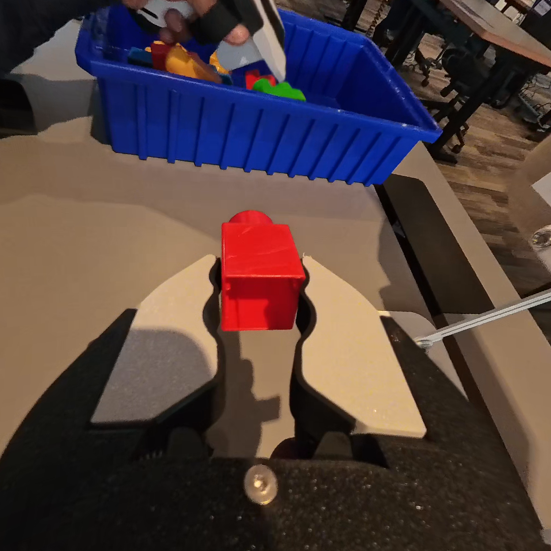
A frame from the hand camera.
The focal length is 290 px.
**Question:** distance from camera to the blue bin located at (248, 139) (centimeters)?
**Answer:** 34.9 centimeters

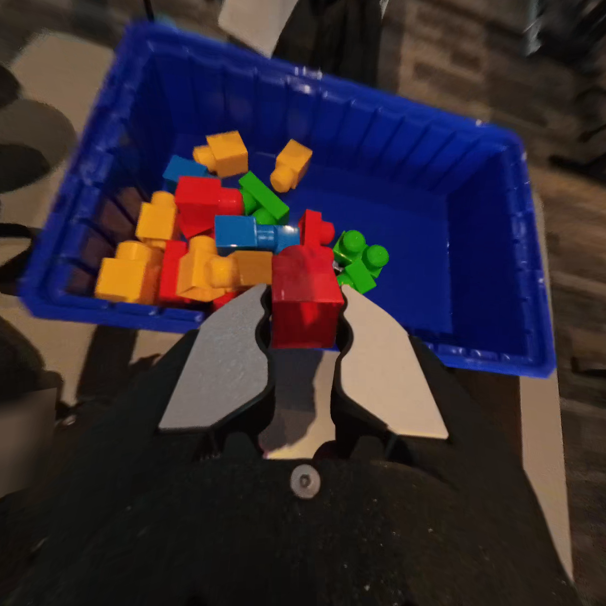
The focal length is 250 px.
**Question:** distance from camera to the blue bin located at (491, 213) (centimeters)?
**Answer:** 30.1 centimeters

